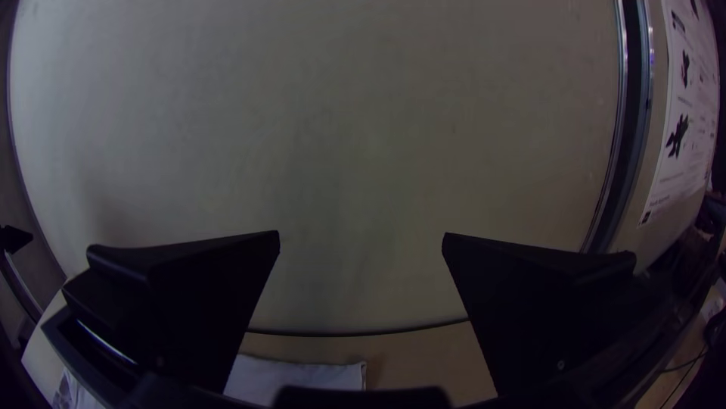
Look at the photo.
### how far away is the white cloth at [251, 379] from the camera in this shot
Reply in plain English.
26.2 centimeters.

